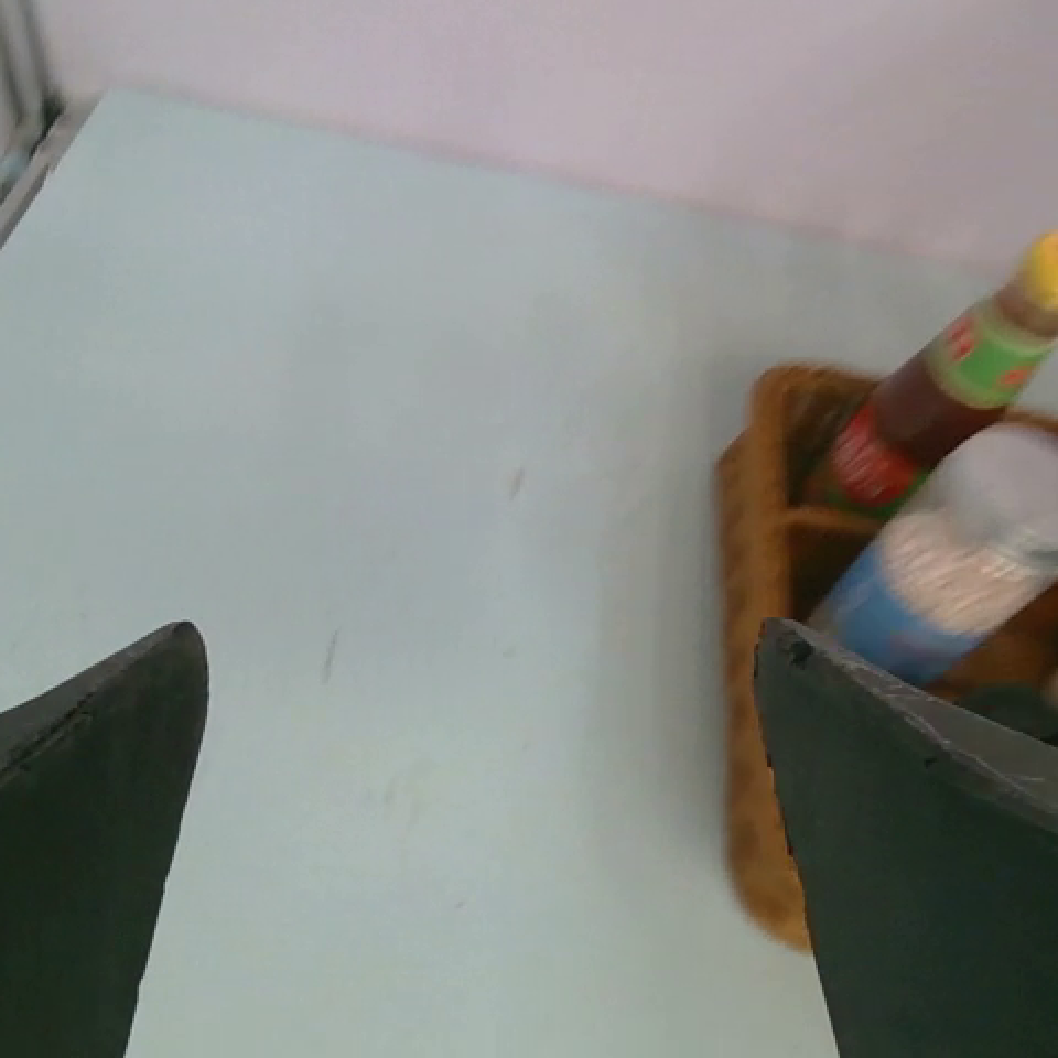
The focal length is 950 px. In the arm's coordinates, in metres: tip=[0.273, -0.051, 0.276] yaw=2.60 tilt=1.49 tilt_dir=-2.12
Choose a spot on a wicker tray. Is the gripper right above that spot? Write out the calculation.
Wicker tray: pixel (792, 541)
Where the gripper would land: (381, 969)
Offset right in the picture ≈ 0.182 m
Offset up in the picture ≈ 0.186 m
Picture right, in the arm's axes = (cos(yaw), sin(yaw)) = (cos(2.60), sin(2.60)) = (-0.857, 0.516)
Picture up, in the arm's axes = (-sin(yaw), cos(yaw)) = (-0.516, -0.857)
Move = offset right × picture right + offset up × picture up = 0.182 × (-0.857, 0.516) + 0.186 × (-0.516, -0.857) = (-0.252, -0.065) m
Goal = tip + move = (0.273, -0.051) + (-0.252, -0.065) = (0.021, -0.116) m
Length of the move = √((-0.252)² + (-0.065)²) = 0.260 m
Lined up (within 0.02 m)? 0.260 ≥ 0.02, so no
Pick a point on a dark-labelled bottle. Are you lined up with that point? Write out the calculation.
Dark-labelled bottle: pixel (942, 397)
Where the gripper would land: (381, 969)
Offset right in the picture ≈ 0.219 m
Offset up in the picture ≈ 0.209 m
Picture right, in the arm's axes = (cos(yaw), sin(yaw)) = (cos(2.60), sin(2.60)) = (-0.857, 0.516)
Picture up, in the arm's axes = (-sin(yaw), cos(yaw)) = (-0.516, -0.857)
Move = offset right × picture right + offset up × picture up = 0.219 × (-0.857, 0.516) + 0.209 × (-0.516, -0.857) = (-0.296, -0.066) m
Goal = tip + move = (0.273, -0.051) + (-0.296, -0.066) = (-0.023, -0.117) m
Length of the move = √((-0.296)² + (-0.066)²) = 0.303 m
Lined up (within 0.02 m)? 0.303 ≥ 0.02, so no
